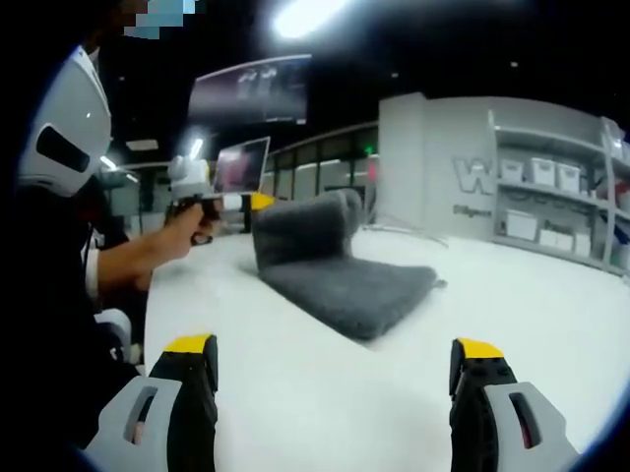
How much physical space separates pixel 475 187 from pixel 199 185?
2.804 meters

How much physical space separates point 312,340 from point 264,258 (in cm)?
19.8

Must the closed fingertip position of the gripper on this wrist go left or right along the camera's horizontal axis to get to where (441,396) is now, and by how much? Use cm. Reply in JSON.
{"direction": "right", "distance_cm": 7.4}

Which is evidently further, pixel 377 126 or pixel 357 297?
pixel 377 126

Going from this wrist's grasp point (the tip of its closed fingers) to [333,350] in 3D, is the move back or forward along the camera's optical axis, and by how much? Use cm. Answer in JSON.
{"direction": "forward", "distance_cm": 4.6}

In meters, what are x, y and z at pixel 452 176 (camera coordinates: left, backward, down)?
(-1.640, -2.290, -0.883)

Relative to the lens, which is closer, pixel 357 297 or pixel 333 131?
pixel 357 297

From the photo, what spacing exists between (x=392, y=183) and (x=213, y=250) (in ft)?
9.780

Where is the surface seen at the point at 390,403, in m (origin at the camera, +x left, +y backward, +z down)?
(-0.044, -0.110, 0.113)

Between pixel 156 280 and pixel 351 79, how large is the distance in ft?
11.775

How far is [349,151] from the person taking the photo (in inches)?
150.80

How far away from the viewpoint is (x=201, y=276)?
31.9 cm

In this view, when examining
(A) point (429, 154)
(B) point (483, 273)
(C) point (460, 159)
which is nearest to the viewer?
(B) point (483, 273)

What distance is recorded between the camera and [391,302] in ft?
0.695

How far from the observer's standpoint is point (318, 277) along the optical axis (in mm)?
284

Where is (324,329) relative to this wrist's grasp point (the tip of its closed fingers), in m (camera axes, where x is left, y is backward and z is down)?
(0.015, -0.080, 0.036)

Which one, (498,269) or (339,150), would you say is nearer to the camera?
(498,269)

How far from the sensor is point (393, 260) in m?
0.488

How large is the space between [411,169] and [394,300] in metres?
3.001

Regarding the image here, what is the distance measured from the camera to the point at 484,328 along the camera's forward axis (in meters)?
0.185

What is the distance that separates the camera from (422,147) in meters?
2.554

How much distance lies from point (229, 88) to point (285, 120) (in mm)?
334

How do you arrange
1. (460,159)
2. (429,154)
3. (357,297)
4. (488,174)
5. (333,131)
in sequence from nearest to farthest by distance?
(357,297) → (488,174) → (460,159) → (429,154) → (333,131)

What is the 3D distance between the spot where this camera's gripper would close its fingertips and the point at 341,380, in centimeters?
5.2

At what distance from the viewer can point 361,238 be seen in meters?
0.765

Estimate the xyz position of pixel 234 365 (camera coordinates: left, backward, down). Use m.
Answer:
(0.077, -0.140, 0.102)

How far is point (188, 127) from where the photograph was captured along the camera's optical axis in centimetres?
69.4
